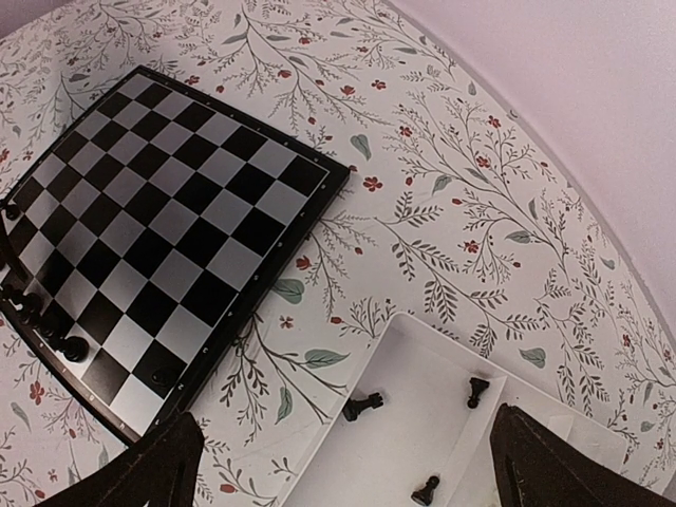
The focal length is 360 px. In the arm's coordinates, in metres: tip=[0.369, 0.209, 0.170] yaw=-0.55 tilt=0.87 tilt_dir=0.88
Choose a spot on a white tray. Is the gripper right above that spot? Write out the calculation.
White tray: at (423, 454)
Spot straight below the gripper: (309, 414)
Error right in the image ≈ 0.084 m
Error up in the image ≈ -0.037 m
Image right, in the arm's axes = (cos(yaw), sin(yaw)) = (cos(-0.55), sin(-0.55)) = (0.853, -0.523)
Image up, in the arm's axes = (-sin(yaw), cos(yaw)) = (0.523, 0.853)
Move = error right × image right + error up × image up = 0.084 × (0.853, -0.523) + (-0.037) × (0.523, 0.853) = (0.052, -0.075) m
New position = tip + move = (0.369, 0.209) + (0.052, -0.075) = (0.421, 0.134) m
Distance to move = √(0.052² + (-0.075)²) = 0.091 m
Lined up (within 0.02 m)? 0.091 ≥ 0.02, so no
